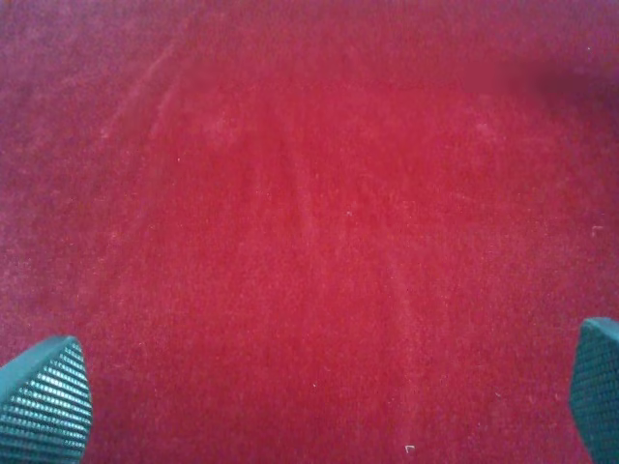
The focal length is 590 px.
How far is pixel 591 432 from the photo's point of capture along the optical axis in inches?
4.46

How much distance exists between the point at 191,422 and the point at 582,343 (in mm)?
281

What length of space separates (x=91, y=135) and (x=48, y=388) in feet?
1.335

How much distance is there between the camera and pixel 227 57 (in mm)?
533

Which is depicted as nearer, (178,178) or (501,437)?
(501,437)

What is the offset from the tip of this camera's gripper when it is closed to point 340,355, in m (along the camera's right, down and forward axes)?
(0.015, 0.051, 0.260)

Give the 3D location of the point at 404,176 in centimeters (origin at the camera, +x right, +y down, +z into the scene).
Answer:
(7.3, -4.5, 46.5)

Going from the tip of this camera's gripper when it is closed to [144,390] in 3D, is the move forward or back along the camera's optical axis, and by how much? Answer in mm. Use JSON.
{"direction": "forward", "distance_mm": 242}

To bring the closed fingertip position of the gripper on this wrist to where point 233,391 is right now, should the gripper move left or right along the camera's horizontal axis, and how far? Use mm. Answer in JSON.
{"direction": "left", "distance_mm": 52}

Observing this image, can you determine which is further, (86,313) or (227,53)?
(227,53)

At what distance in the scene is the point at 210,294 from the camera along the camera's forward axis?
0.400m

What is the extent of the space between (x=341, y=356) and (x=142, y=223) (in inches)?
6.84

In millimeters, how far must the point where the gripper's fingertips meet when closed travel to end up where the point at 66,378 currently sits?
50

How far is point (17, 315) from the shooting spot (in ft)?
1.269

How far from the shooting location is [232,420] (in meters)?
0.354

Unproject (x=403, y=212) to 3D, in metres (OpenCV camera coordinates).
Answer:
(0.069, -0.016, 0.445)

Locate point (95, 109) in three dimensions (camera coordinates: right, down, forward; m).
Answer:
(-0.179, -0.102, 0.491)

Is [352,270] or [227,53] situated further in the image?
[227,53]

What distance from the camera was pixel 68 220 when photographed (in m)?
0.429

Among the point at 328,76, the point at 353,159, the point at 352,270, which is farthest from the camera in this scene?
the point at 328,76

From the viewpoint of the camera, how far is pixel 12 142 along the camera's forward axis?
468mm

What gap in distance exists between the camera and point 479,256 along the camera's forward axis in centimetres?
42.5

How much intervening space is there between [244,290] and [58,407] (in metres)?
0.295

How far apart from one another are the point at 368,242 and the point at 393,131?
113mm

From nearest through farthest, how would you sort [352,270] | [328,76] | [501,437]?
[501,437] < [352,270] < [328,76]

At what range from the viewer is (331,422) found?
0.356 m

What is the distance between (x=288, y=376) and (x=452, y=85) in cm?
30.3
